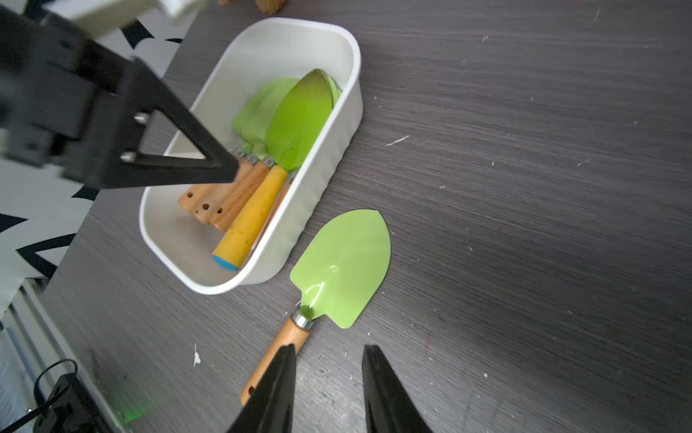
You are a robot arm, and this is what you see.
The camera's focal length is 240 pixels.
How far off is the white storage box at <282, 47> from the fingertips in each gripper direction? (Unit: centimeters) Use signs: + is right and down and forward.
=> [-5.7, -12.5, 24.6]
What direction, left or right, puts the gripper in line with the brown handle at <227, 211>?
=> left
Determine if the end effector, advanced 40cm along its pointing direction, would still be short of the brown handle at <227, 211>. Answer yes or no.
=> no
